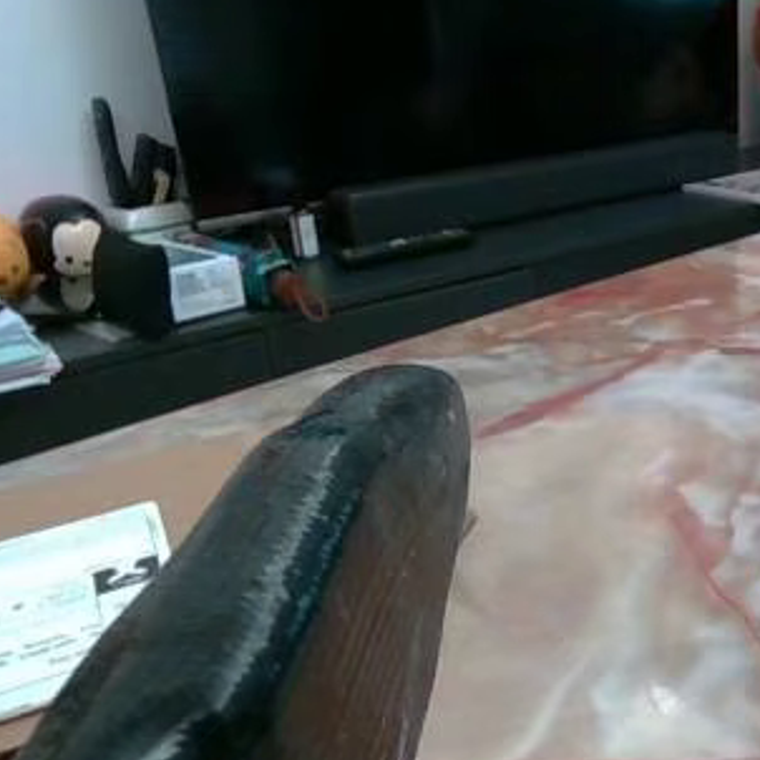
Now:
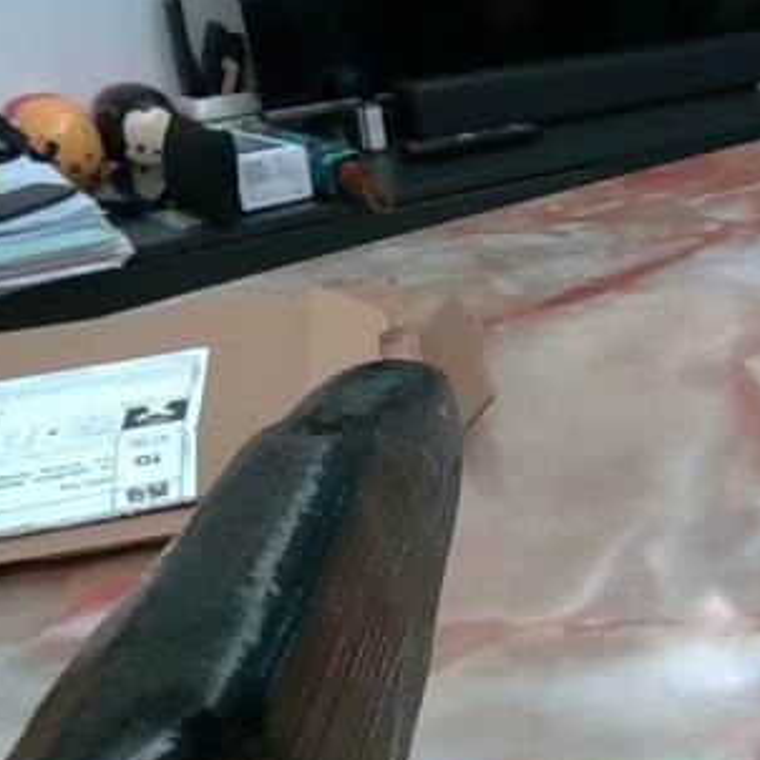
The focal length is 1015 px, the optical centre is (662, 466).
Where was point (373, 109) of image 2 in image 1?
[306, 218]
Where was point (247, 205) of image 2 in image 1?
[179, 316]
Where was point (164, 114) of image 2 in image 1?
[94, 226]
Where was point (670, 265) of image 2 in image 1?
[604, 388]
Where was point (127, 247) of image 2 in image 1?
[55, 363]
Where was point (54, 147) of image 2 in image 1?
out of view
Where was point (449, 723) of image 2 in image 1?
out of view
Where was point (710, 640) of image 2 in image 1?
out of view
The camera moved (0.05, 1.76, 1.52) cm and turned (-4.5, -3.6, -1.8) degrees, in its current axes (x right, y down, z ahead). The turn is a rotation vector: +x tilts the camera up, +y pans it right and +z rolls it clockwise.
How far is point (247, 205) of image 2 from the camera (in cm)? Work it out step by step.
Match in image 1: (179, 316)
Lens distortion: small
Without the rotation = (179, 316) rotated by (4.5, 3.6, 1.8) degrees = (255, 225)
Disparity in y = 225 - 205 = 20 px
Pixels from centre = 225 - 466 = -241 px
Depth = (focal length × move down - pixels from centre × move ahead) / disparity = (1015 × 1.76 - (-241) × 1.52) / 20 = (1786.4 - (-366.32)) / 20 = 2152.72 / 20 = 107.6 cm
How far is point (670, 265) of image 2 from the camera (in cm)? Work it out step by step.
Match in image 1: (604, 388)
Lens distortion: small
Without the rotation = (604, 388) rotated by (4.5, 3.6, 1.8) degrees = (671, 307)
Disparity in y = 307 - 265 = 42 px
Pixels from centre = 307 - 466 = -159 px
Depth = (focal length × move down - pixels from centre × move ahead) / disparity = (1015 × 1.76 - (-159) × 1.52) / 42 = (1786.4 - (-241.68)) / 42 = 2028.08 / 42 = 48.3 cm
